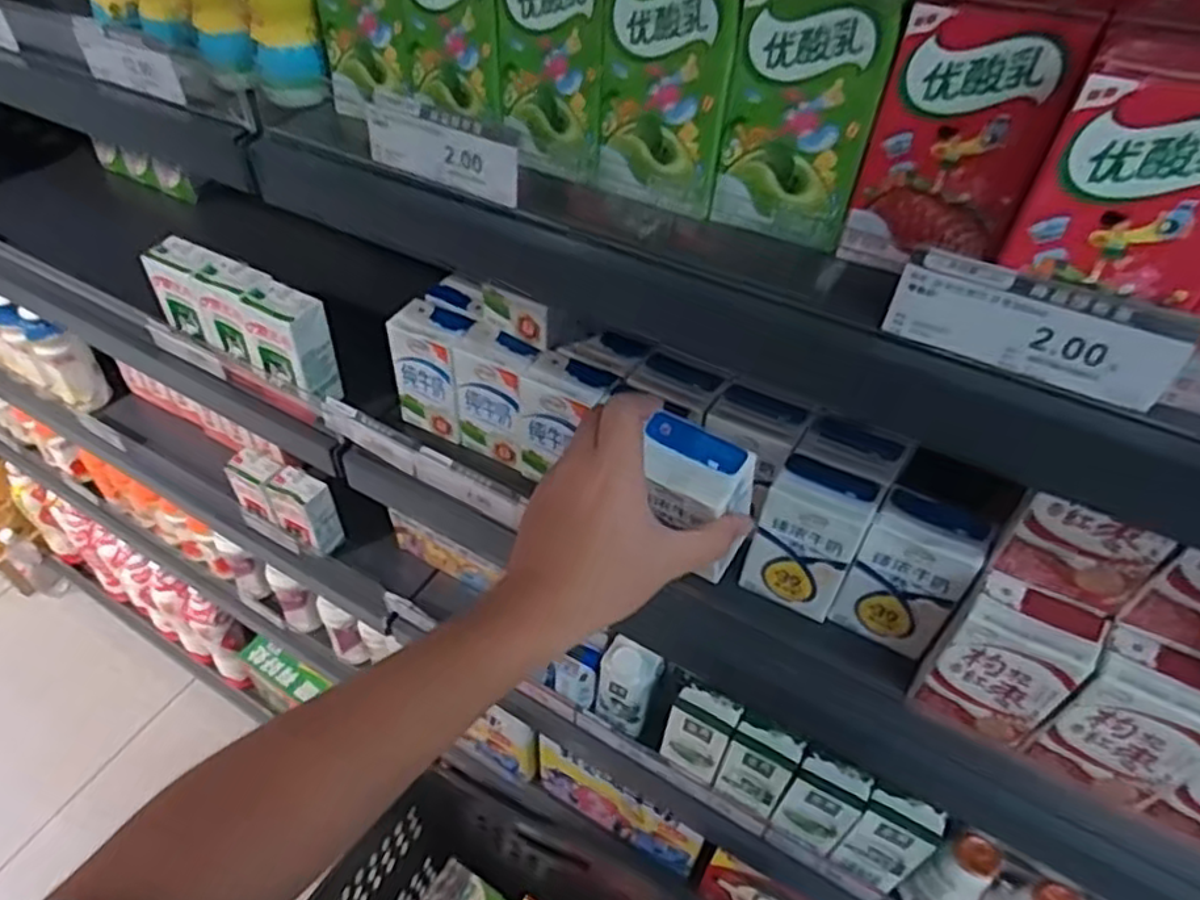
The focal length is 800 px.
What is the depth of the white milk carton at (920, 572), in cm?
52.3
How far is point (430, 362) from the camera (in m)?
0.653
